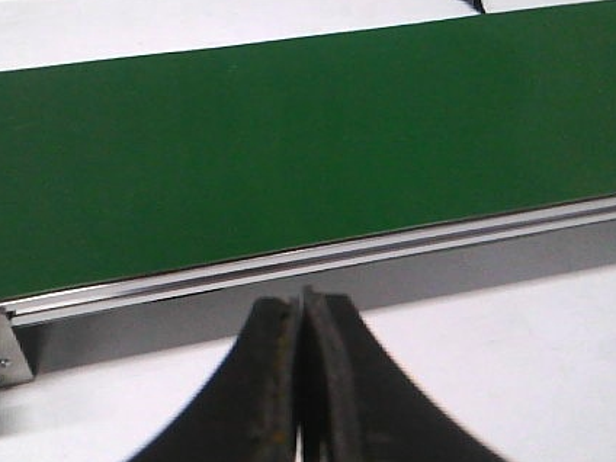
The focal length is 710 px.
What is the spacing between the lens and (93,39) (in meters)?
0.515

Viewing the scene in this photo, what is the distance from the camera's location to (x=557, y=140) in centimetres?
38.2

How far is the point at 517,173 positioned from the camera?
0.367 m

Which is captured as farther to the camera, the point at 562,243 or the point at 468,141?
the point at 562,243

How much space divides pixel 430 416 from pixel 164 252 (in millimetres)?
260

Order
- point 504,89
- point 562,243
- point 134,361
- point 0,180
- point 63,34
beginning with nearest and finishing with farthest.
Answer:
point 0,180 < point 134,361 < point 504,89 < point 562,243 < point 63,34

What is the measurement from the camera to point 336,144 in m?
0.374

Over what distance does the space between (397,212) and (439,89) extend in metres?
0.094

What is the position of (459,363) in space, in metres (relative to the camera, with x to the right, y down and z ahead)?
(0.079, 0.069, 0.382)

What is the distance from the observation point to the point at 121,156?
36.2 centimetres

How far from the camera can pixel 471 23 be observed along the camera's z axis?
438 mm

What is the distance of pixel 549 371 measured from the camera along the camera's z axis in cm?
38.2

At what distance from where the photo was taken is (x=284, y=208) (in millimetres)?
347

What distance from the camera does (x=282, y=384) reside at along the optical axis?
91mm

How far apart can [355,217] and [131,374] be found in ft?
0.456

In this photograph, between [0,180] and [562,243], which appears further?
[562,243]

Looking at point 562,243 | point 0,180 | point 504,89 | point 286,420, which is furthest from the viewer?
point 562,243

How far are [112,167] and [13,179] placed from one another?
4.7 cm

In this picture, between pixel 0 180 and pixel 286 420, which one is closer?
pixel 286 420

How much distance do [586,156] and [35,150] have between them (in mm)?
286

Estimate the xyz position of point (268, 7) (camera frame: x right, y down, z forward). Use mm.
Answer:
(-31, -175, 549)

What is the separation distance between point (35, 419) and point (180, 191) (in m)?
0.130

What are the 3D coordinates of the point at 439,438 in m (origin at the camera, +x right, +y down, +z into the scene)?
(0.014, 0.022, 0.077)
